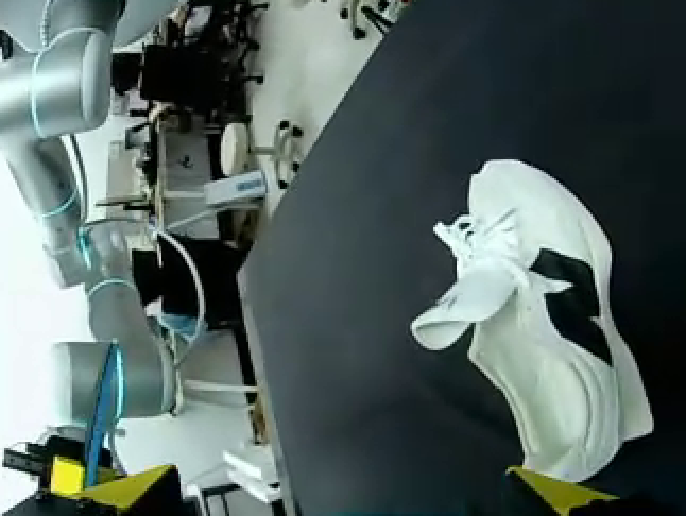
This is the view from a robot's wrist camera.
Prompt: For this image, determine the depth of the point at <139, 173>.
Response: 11.4 feet

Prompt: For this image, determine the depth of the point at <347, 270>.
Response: 2.4 feet

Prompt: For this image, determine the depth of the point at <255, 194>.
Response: 10.4 feet

